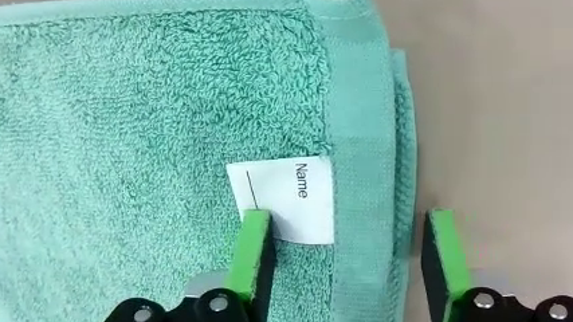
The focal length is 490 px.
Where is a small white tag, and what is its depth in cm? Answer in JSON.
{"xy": [293, 187], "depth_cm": 14.3}
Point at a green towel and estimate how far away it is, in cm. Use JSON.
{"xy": [78, 126], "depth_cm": 14.5}
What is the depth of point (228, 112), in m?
0.140
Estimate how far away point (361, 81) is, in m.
0.123
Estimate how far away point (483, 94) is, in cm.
14.2
